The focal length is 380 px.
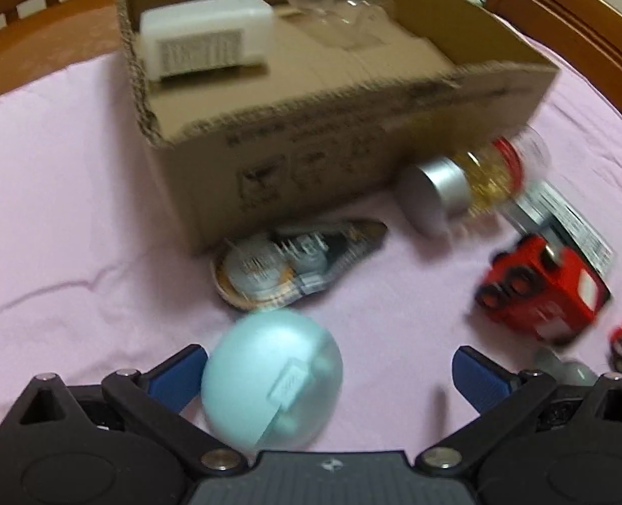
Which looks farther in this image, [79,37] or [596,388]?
[79,37]

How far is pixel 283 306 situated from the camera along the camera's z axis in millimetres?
159

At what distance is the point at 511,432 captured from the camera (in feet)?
0.208

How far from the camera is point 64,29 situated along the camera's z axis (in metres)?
0.291

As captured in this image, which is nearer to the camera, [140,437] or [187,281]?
[140,437]

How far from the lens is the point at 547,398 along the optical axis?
0.073 m

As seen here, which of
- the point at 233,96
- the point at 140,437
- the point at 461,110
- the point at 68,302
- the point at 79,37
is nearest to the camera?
the point at 140,437

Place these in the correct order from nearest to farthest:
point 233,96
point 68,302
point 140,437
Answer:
point 140,437
point 68,302
point 233,96

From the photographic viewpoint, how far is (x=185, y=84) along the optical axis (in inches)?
8.30

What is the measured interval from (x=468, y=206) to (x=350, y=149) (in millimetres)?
66

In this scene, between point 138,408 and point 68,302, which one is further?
point 68,302

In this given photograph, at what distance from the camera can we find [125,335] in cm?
14.8

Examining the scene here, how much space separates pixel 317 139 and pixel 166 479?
0.126 metres

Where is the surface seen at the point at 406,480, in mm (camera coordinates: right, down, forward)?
(15, 38, 52)

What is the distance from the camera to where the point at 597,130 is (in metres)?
0.292

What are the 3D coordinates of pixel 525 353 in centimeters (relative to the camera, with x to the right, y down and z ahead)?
(10.9, 5.2, 16.5)

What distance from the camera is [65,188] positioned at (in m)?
0.183

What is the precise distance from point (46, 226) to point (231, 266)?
11.5 cm

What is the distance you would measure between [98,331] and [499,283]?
182 millimetres

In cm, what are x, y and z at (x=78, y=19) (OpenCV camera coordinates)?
(-27.1, -26.7, 30.5)

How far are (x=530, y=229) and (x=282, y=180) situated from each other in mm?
155

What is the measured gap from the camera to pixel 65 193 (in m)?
0.182

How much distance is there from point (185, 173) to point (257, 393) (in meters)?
0.078
